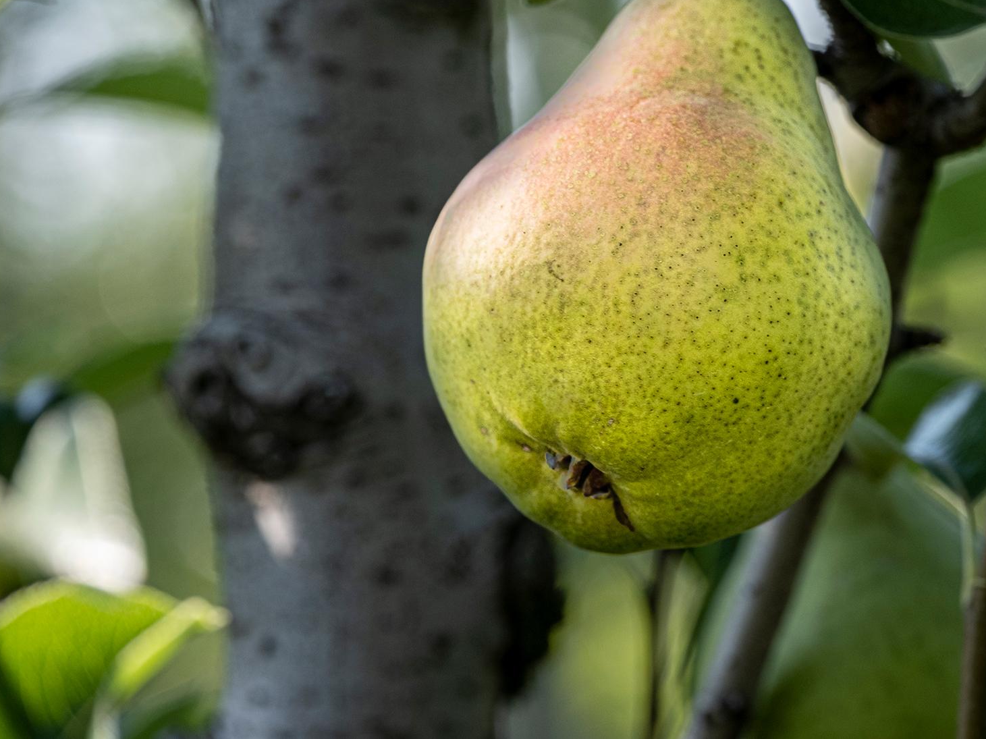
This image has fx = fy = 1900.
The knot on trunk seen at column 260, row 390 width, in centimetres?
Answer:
3.9
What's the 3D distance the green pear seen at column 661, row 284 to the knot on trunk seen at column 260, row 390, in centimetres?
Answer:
15.6
